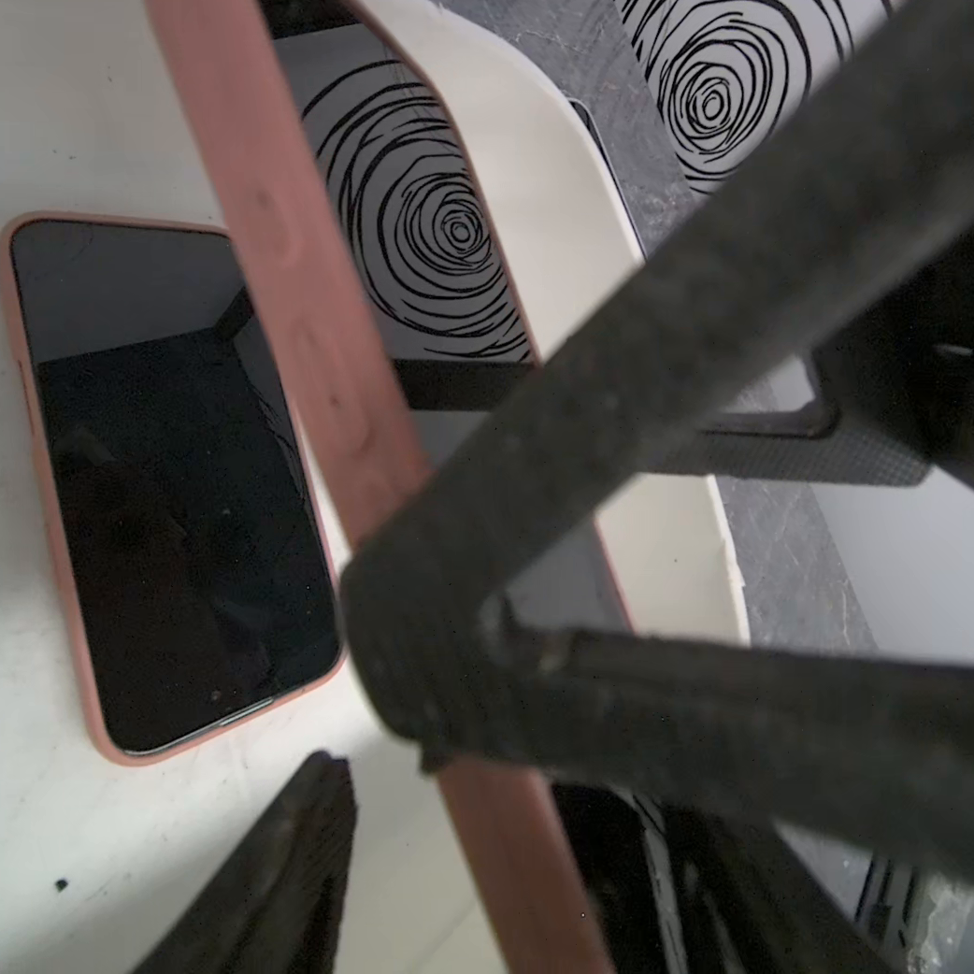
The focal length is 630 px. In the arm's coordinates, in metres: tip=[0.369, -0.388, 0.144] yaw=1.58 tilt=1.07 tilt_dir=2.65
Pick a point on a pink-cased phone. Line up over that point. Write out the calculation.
Pink-cased phone: at (42, 216)
Spot straight below the gripper: (213, 742)
Gap right in the picture ≈ -0.076 m
Gap up in the picture ≈ 0.133 m
Picture right, in the arm's axes = (cos(yaw), sin(yaw)) = (cos(1.58), sin(1.58)) = (-0.009, 1.000)
Picture up, in the arm's axes = (-sin(yaw), cos(yaw)) = (-1.000, -0.009)
Move = gap right × picture right + gap up × picture up = -0.076 × (-0.009, 1.000) + 0.133 × (-1.000, -0.009) = (-0.132, -0.077) m
New position = tip + move = (0.369, -0.388) + (-0.132, -0.077) = (0.237, -0.465) m
Distance to move = √((-0.132)² + (-0.077)²) = 0.153 m
Lined up to begin with (within 0.02 m)? 0.153 ≥ 0.02, so no
